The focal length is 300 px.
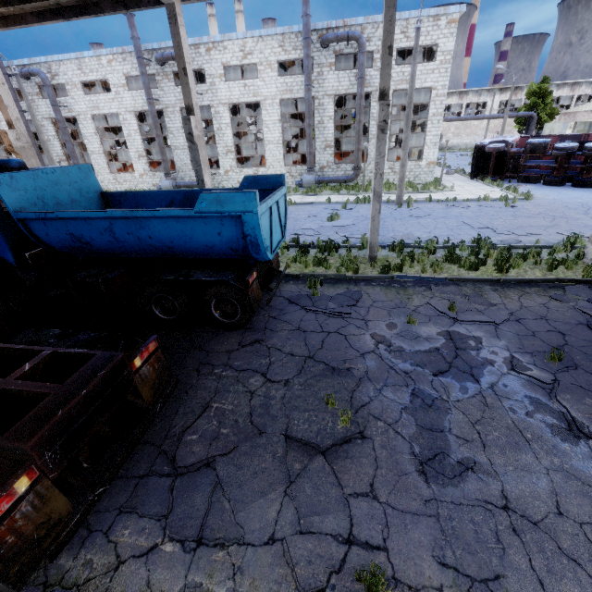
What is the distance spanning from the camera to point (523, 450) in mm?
4246

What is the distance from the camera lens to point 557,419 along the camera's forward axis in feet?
15.3

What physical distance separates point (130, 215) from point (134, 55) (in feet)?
91.8

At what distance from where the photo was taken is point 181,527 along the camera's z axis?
3.59 metres

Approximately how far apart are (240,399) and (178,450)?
1295 mm

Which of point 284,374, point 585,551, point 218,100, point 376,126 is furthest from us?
point 218,100

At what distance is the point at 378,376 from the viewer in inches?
223

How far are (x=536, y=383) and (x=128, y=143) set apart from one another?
34579mm

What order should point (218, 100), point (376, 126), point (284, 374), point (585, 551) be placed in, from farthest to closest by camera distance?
point (218, 100) → point (376, 126) → point (284, 374) → point (585, 551)

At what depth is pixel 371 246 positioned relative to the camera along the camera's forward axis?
10.4 metres

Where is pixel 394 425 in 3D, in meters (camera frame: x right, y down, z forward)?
(1.57, 2.07, 4.71)

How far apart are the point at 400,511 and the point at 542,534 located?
5.10ft

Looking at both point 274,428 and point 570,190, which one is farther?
point 570,190

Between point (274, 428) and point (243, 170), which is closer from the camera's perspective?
point (274, 428)

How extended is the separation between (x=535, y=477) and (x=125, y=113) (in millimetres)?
35277

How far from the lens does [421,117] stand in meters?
29.4

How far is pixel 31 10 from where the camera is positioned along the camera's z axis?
9250 millimetres

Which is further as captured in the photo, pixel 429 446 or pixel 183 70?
pixel 183 70

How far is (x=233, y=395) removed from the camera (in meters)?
5.46

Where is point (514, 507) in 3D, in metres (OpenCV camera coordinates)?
(2.68, 2.59, 3.63)

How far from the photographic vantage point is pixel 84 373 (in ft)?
12.2

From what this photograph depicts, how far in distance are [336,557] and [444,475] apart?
1.78 m

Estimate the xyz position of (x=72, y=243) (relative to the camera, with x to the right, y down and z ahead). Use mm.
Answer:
(-5342, -1250, 7078)
